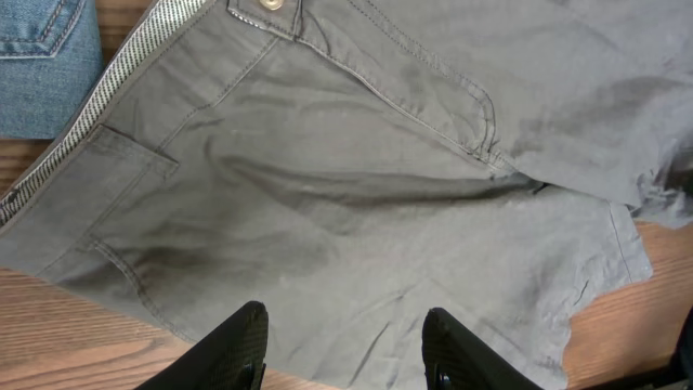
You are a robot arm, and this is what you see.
If the robot picked up the grey cloth at 311,166, it would carry it to the light-blue cloth at 51,61 by moving it to the left in the frame.
The photo shows the grey cloth at 311,166, relative to the pocket at 37,21, on the right.
the depth move for the grey cloth at 311,166 to reach the light-blue cloth at 51,61, relative to the camera, is closer
Sliding the pocket at 37,21 over to the grey cloth at 311,166 would move it in the image in this vertical direction: down.
Pushing the pocket at 37,21 to the grey cloth at 311,166 moves it, in depth from the camera, farther
